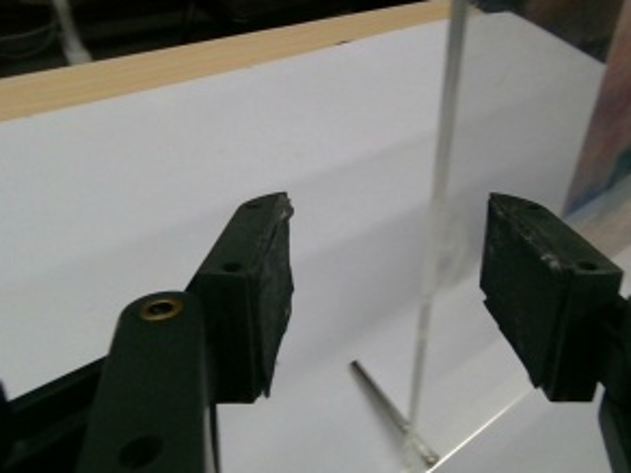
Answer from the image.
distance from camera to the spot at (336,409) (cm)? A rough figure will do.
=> About 26 centimetres
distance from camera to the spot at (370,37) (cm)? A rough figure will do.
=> About 54 centimetres
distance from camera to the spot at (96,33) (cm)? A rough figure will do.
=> About 170 centimetres
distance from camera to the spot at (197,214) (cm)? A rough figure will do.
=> About 35 centimetres
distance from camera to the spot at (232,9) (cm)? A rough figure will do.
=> About 108 centimetres
